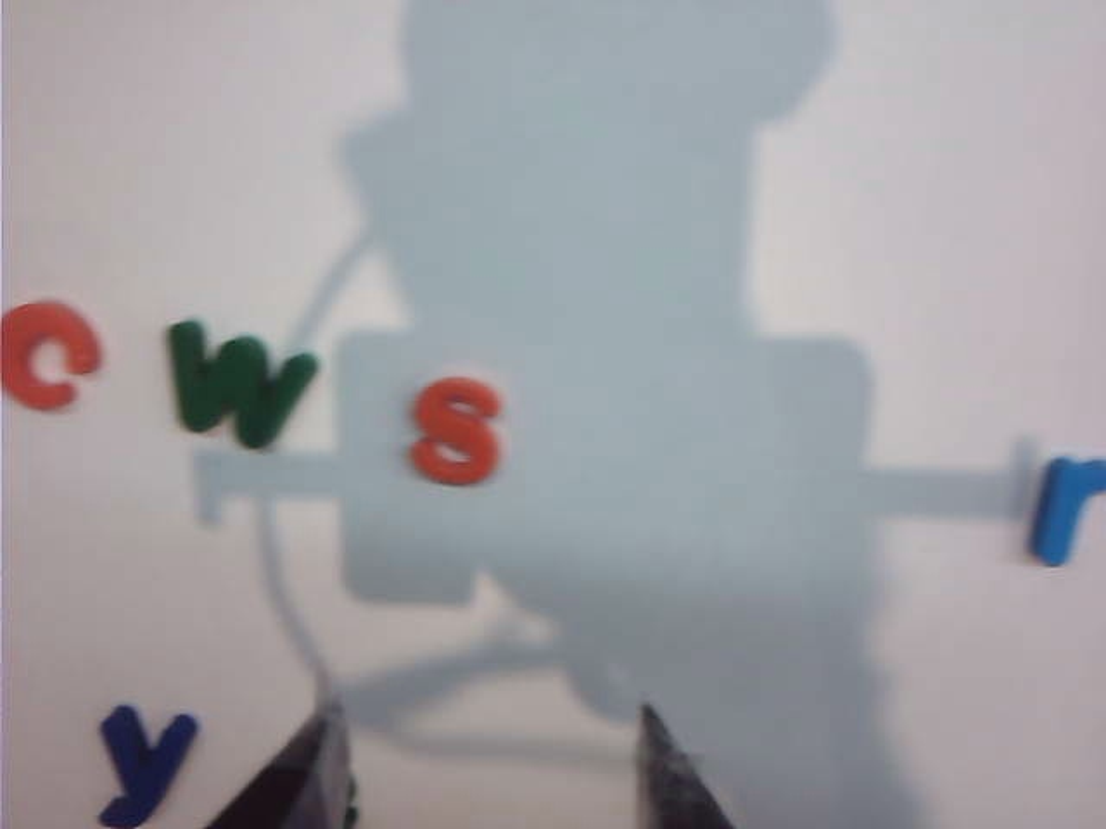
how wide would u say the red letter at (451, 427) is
around 0.015 m
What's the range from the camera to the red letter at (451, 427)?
around 0.175 m
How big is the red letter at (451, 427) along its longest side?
around 0.024 m
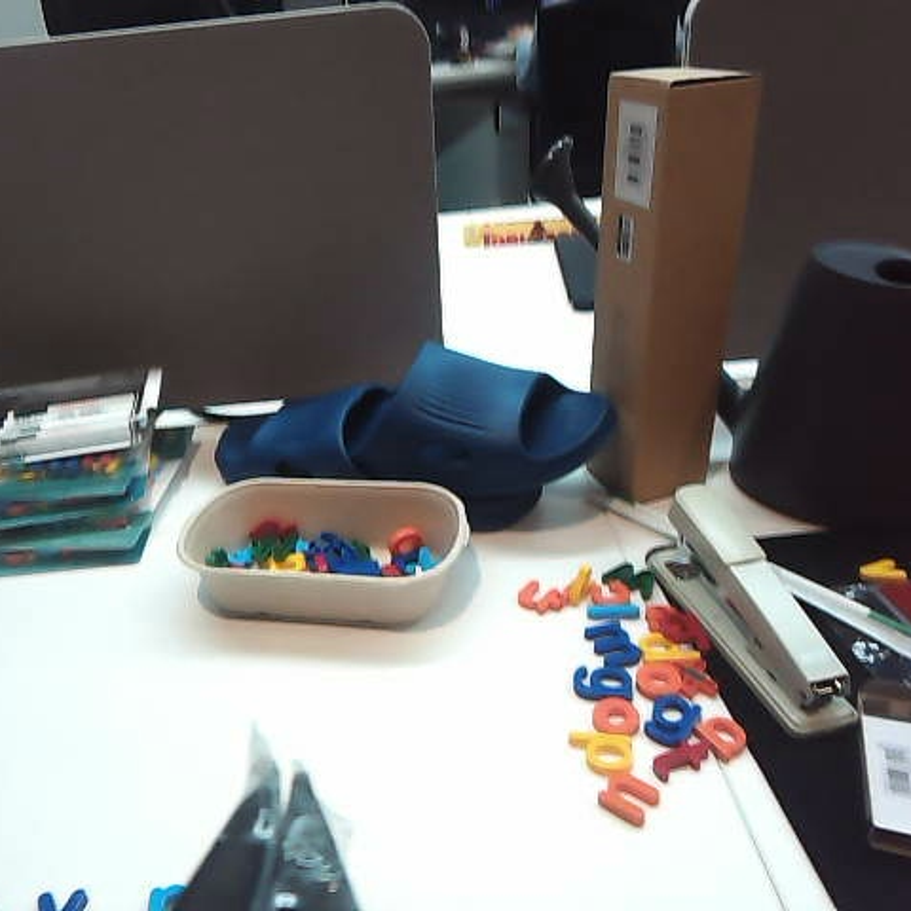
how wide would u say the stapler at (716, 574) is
around 0.052 m
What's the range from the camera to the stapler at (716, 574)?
around 0.506 m
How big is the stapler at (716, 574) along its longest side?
around 0.150 m
